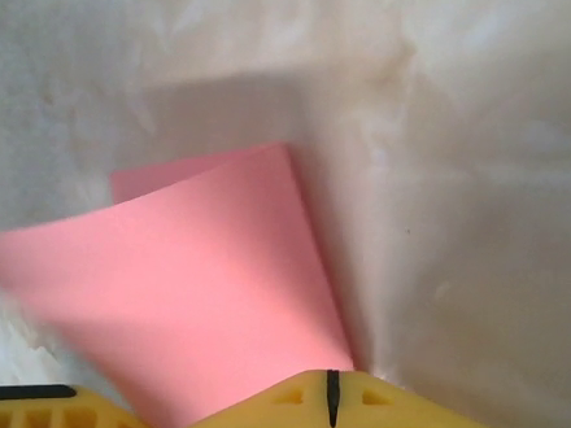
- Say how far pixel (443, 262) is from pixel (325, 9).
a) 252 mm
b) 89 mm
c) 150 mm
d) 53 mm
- d
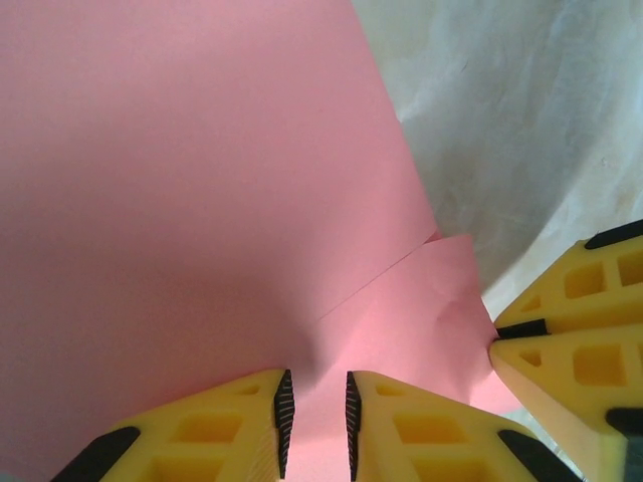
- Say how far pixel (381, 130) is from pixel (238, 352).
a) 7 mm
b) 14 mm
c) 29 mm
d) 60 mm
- d
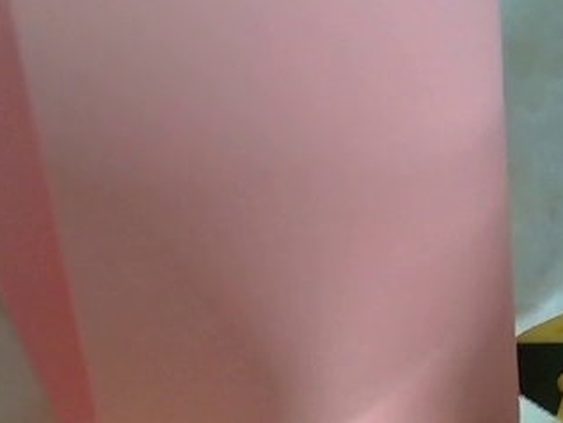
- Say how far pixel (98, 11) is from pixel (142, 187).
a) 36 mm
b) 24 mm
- b
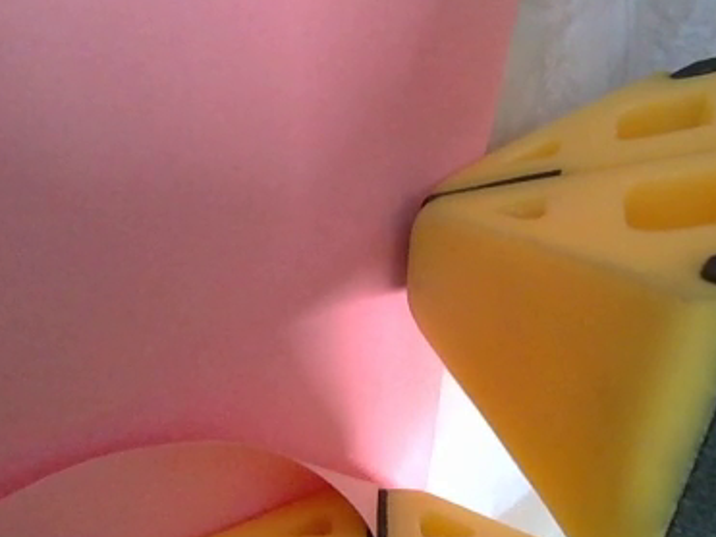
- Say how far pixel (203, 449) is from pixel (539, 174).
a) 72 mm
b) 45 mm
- b
